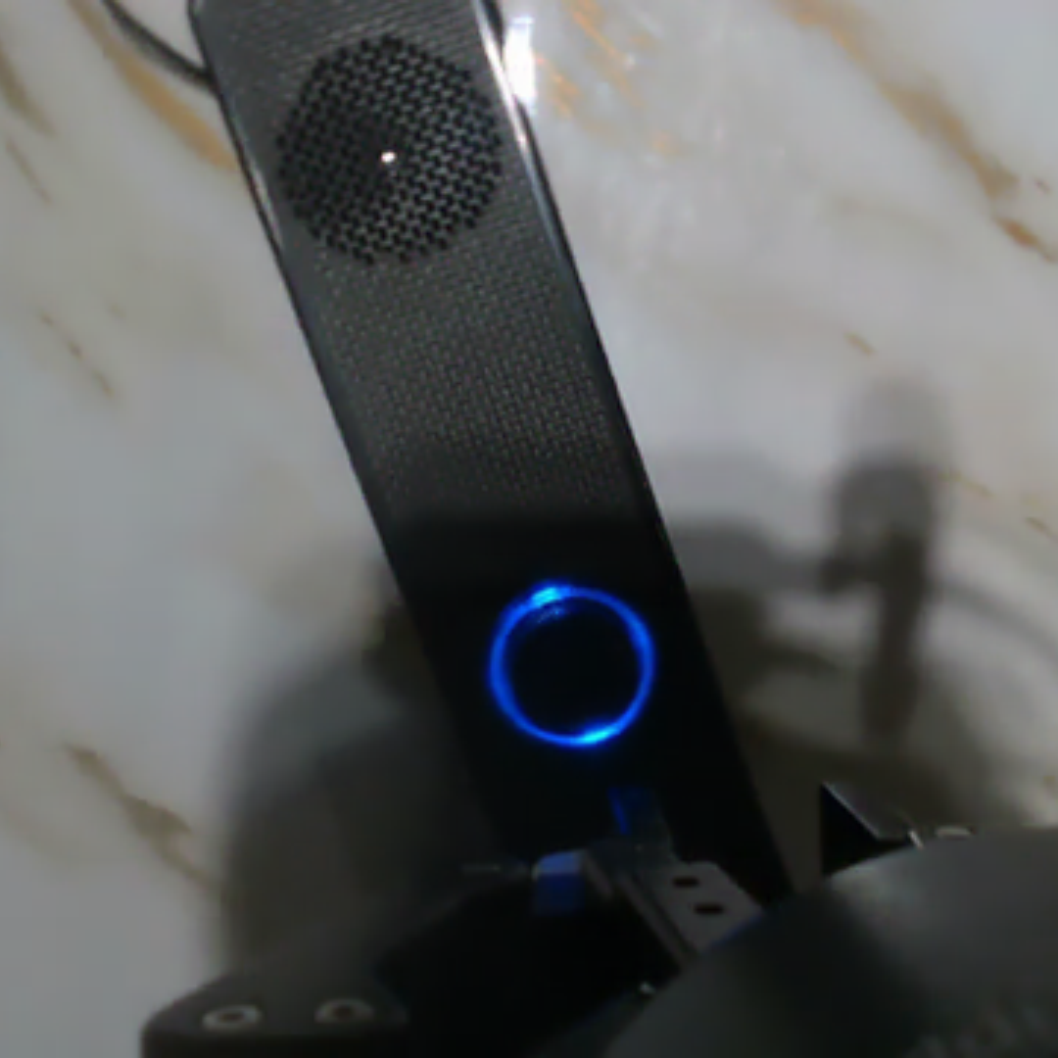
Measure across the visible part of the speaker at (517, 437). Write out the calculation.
Actual span ≈ 5.7 cm
Endpoints: (365, 490), (618, 403)
Span in the image = √((618 - 365)² + (490 - 403)²) = 268 px
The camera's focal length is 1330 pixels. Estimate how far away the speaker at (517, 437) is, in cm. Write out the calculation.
Distance from the camera = focal length × actual span / span in the image = 1330 × 5.7 / 268 = 28.3 cm
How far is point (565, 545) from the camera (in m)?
0.286
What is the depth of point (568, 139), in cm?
32.8
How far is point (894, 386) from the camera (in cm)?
33.9
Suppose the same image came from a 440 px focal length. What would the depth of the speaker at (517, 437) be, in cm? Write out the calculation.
Distance from the camera = focal length × actual span / span in the image = 440 × 5.7 / 268 = 9.4 cm
